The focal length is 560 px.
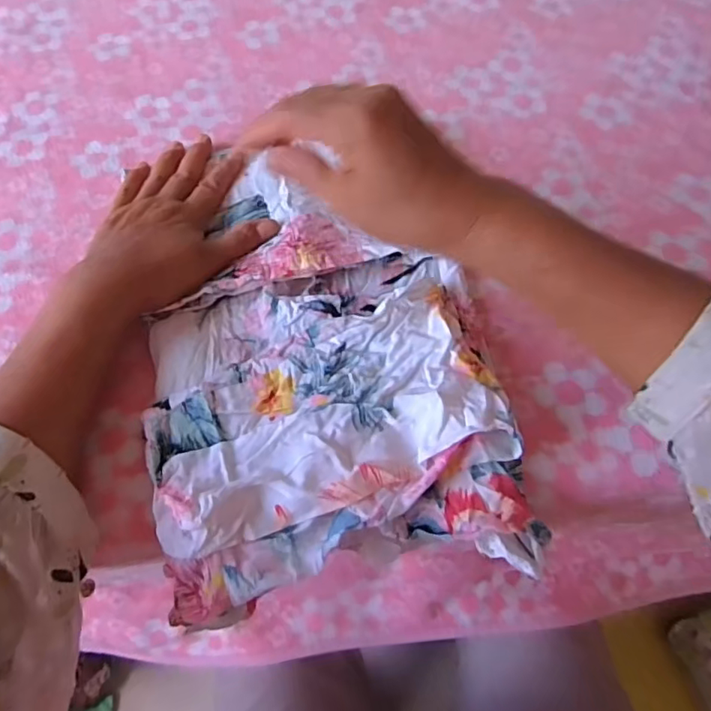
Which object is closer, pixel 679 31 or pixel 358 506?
pixel 358 506

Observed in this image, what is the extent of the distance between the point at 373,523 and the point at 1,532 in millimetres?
182

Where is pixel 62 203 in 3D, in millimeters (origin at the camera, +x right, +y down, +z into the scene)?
(-240, -123, 436)

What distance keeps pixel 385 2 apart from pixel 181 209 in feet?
1.13

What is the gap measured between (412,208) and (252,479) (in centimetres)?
16.5

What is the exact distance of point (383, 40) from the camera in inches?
21.46

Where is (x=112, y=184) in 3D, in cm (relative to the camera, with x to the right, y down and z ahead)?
(-20.4, -14.1, 44.9)

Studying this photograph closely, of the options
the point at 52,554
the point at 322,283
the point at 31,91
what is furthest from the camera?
the point at 31,91

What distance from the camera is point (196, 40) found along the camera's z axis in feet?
1.78

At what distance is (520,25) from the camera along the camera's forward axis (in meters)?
0.56

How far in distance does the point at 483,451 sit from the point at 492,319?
0.11 metres

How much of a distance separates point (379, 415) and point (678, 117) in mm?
398

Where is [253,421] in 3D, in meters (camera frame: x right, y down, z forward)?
(-0.062, 0.039, 0.323)

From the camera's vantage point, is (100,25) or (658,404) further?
(100,25)

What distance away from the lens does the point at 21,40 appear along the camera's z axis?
1.761 ft

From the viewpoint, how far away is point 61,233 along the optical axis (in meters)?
0.42

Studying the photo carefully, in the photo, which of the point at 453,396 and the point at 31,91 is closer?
the point at 453,396

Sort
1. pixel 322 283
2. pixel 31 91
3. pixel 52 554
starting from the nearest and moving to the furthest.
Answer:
pixel 52 554
pixel 322 283
pixel 31 91

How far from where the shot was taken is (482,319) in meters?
0.39

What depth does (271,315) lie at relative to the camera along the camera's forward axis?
0.37 meters

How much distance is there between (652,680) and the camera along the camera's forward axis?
3.045ft

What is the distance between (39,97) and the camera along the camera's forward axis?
498mm

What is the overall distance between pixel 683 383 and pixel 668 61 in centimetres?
40.8
